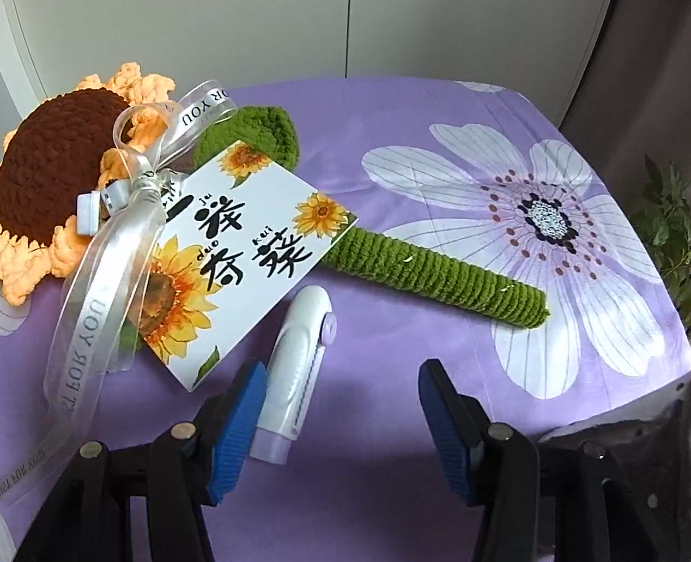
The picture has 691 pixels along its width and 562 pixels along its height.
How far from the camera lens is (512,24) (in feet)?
1.35

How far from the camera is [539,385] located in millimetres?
147

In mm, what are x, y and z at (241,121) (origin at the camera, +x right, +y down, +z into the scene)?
(-70, -108, 201)

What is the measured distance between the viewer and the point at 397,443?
0.435ft

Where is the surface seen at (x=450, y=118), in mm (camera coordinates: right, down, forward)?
(95, -147, 267)

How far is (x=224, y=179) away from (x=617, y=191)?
0.80 meters

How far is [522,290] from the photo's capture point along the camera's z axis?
15.2cm

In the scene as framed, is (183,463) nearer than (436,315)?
Yes

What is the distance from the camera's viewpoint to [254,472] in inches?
4.83

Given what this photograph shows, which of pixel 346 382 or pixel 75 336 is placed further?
pixel 346 382

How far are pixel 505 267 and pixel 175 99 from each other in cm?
53.7

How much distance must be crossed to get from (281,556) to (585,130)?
0.92 meters

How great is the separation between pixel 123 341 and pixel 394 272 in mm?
129

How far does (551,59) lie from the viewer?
0.48m

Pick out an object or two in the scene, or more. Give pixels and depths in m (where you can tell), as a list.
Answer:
- purple flowered cloth (399, 197): 0.207 m
- crocheted sunflower (55, 181)
- green stem (431, 274): 0.153 m
- sunflower card (241, 258): 0.145 m

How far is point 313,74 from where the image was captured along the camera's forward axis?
0.47 metres

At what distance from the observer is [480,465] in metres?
0.07

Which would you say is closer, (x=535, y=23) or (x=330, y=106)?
(x=330, y=106)
